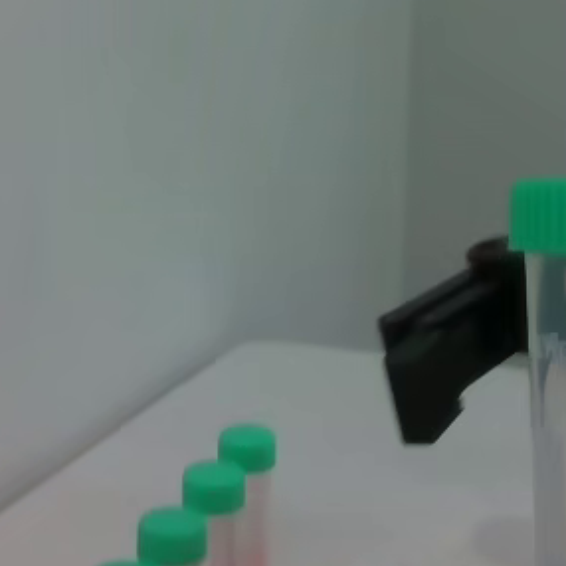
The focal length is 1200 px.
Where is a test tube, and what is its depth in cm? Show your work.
Position in the image: (173, 533)
Opposite edges: (143, 563), (204, 563)
Size in pixels = 204 - 143 = 61 px
Physical size ≈ 1.9 cm
Distance from the camera = focal length · physical size / size in pixels = 1200 · 1.9 / 61 = 37.4 cm
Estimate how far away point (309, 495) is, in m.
0.629
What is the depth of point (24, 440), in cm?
62.8
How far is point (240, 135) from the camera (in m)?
0.839
